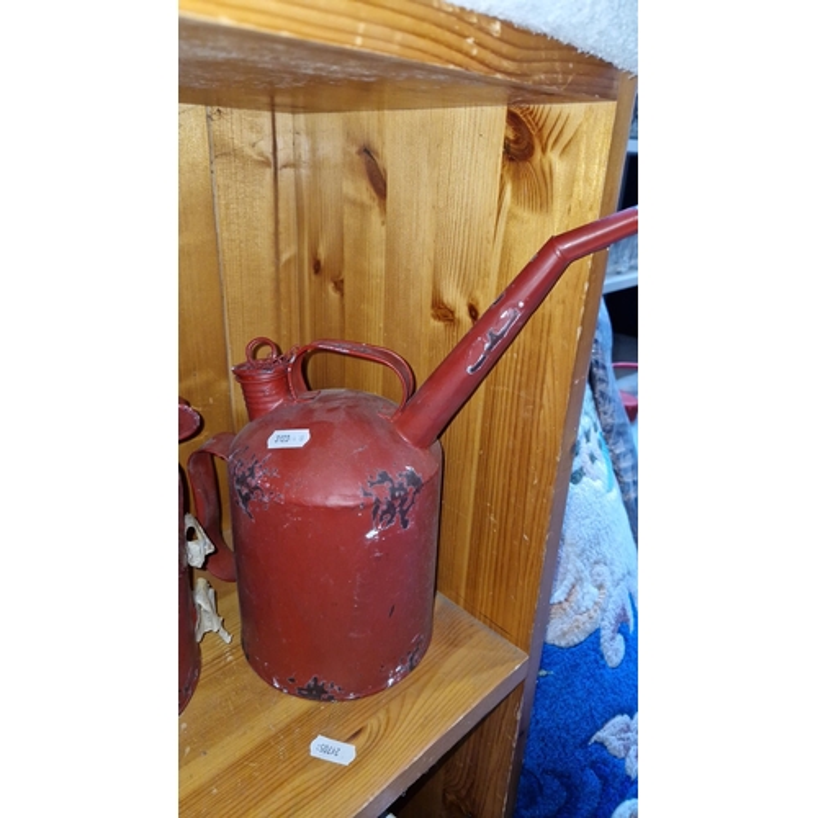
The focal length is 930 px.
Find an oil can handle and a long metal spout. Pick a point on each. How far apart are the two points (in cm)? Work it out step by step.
Oil can handle: pixel (211, 503), depth ~ 72.1 cm
Long metal spout: pixel (501, 329), depth ~ 58.7 cm
Difference across the image ~ 24.5 cm
Depth difference = 72.1 - 58.7 = 13.4 cm
Straight-line distance = sqrt(difference across the image**2 + depth difference**2) = sqrt(24.5**2 + 13.4**2) = 27.9 cm
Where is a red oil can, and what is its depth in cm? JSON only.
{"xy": [350, 498], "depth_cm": 60.1}
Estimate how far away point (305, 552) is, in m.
0.61
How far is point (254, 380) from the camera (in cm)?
66.9
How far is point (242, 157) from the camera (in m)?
0.72
